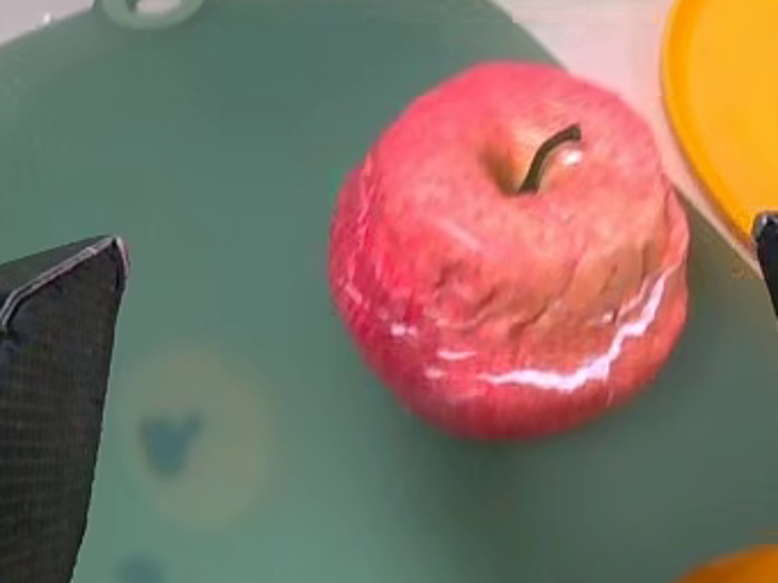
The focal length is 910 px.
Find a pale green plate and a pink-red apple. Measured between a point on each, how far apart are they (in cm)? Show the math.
Pale green plate: at (312, 572), depth ≈ 19.2 cm
Pink-red apple: at (511, 222), depth ≈ 17.2 cm
Offset across the image ≈ 8.5 cm
Depth offset = 19.2 - 17.2 = 2.0 cm
Straight-line distance = √(offset across the image² + depth offset²) = √(8.5² + 2.0²) = 8.7 cm
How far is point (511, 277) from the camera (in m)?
0.171
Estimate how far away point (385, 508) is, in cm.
20.0
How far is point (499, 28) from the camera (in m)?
0.300
